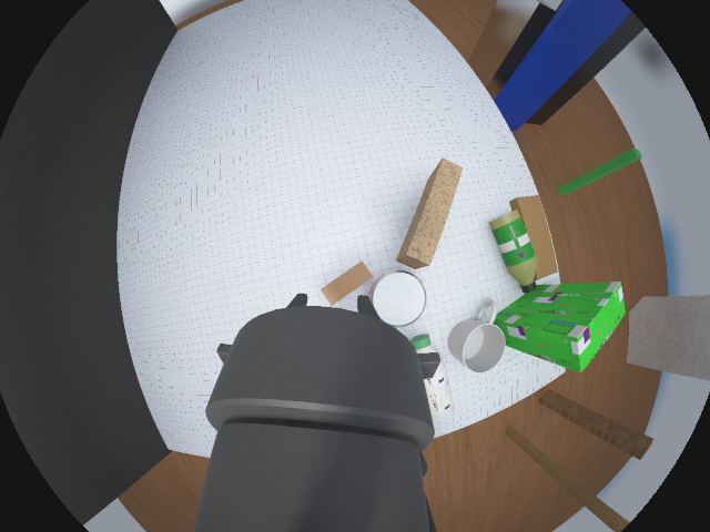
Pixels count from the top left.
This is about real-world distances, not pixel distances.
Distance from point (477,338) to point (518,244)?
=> roughly 17.6 cm
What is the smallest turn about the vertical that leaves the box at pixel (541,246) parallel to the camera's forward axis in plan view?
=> roughly 15 deg
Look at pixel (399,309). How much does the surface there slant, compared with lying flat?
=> roughly 0 deg
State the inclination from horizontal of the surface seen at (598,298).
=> roughly 90 deg
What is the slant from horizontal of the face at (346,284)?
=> roughly 0 deg
